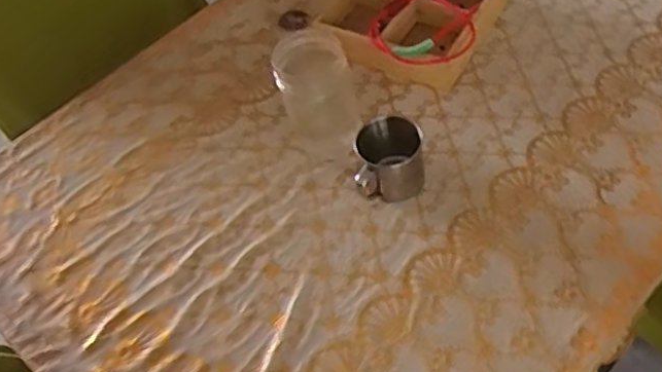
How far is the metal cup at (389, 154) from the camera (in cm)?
71.9
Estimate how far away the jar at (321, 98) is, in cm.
74.6
